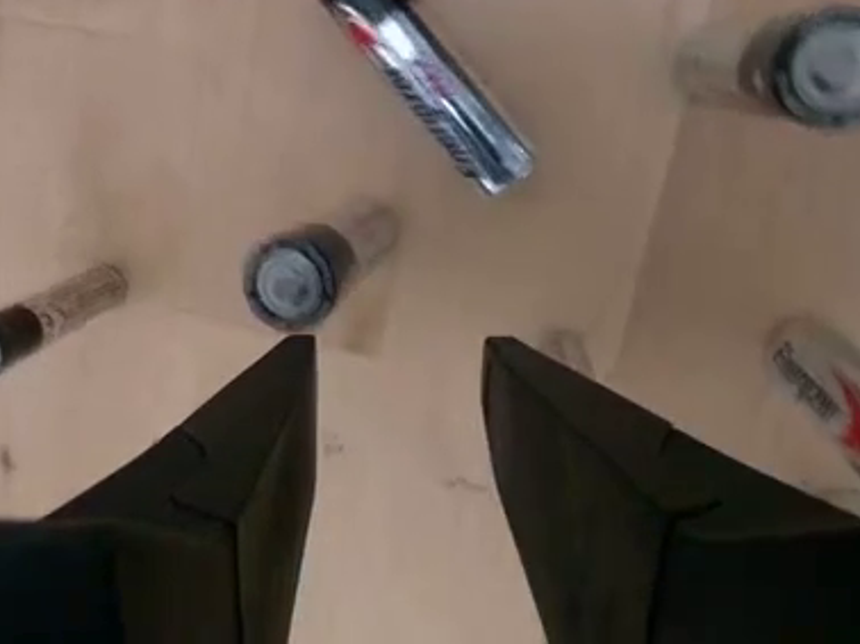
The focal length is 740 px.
hand move to the small battery at pixel (x=804, y=67):
right 4.3cm / up 4.5cm / back 1.0cm
